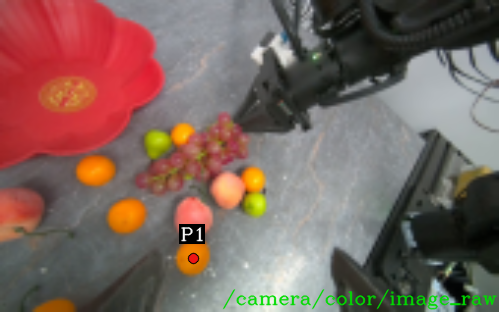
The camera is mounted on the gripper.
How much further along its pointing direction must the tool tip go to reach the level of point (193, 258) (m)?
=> 0.053 m
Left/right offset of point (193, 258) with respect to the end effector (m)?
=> 0.053 m left
